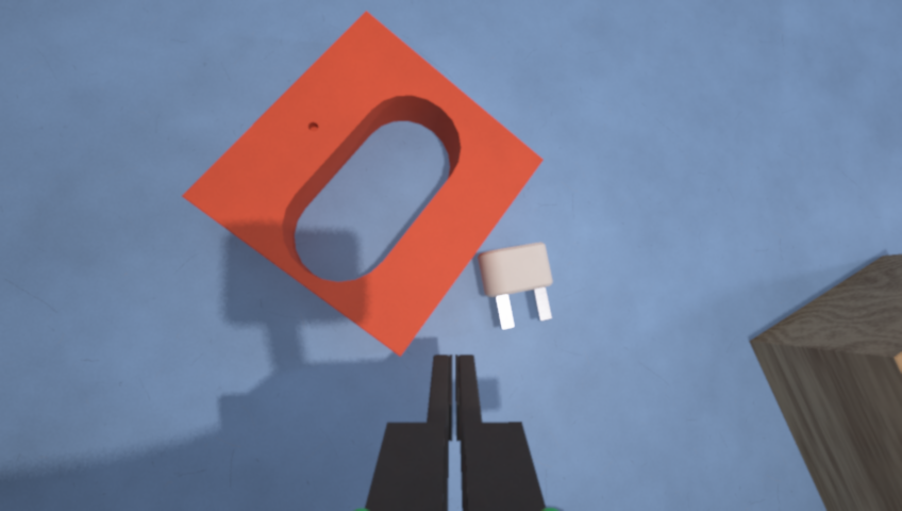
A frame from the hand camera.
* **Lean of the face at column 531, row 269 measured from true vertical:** 90°
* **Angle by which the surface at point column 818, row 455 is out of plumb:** 0°
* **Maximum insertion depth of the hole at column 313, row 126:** 0.5 cm
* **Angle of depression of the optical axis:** 76°
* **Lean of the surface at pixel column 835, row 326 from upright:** 0°
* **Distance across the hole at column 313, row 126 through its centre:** 0.4 cm
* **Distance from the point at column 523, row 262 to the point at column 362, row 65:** 12.5 cm
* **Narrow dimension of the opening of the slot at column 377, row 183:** 4.9 cm
